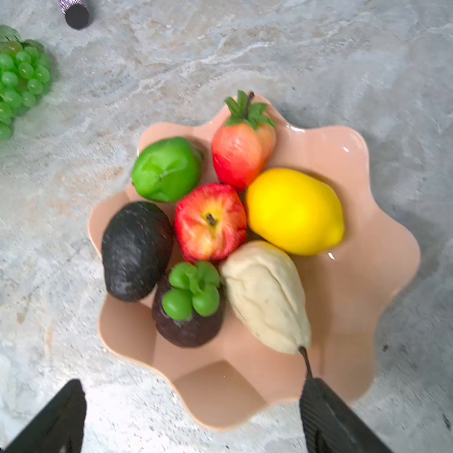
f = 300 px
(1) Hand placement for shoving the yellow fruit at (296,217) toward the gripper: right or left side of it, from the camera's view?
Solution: right
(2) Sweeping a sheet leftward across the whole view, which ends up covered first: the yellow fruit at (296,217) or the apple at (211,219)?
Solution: the yellow fruit
